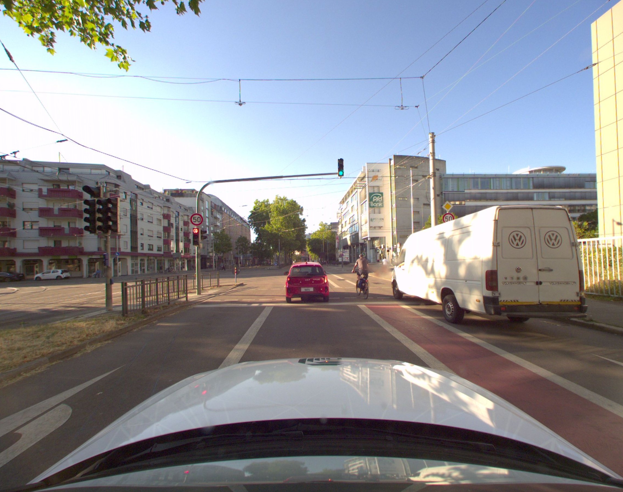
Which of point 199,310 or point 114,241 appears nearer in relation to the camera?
point 199,310

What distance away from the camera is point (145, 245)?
51350mm

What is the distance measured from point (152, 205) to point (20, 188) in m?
17.9

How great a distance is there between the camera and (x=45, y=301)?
43.1ft

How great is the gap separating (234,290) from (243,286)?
2.08m

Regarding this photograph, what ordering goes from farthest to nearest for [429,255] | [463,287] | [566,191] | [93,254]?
[566,191] > [93,254] > [429,255] > [463,287]

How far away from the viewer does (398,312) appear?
7.70 metres

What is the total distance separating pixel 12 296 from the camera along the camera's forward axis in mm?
15693

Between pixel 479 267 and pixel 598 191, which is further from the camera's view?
pixel 598 191

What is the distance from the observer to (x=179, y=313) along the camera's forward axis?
311 inches

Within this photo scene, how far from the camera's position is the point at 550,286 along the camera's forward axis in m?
4.89

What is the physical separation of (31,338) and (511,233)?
9.23 m

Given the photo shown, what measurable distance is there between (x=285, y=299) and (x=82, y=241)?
45.3 metres

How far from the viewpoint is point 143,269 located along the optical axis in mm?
54163

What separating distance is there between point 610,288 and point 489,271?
24.2 feet

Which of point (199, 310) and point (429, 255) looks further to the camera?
point (199, 310)

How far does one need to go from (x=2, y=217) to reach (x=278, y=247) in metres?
42.9

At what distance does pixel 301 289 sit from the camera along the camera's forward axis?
9193mm

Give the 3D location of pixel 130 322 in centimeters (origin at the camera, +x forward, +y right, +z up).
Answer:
(639, -433, -183)

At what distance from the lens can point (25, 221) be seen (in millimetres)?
39859

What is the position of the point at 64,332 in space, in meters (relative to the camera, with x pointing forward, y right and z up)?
(5.39, -4.96, -1.72)

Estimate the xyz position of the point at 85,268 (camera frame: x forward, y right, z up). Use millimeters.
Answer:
(40823, -34197, -3402)

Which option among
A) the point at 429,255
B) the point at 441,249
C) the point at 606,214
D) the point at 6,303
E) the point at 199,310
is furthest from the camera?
the point at 606,214
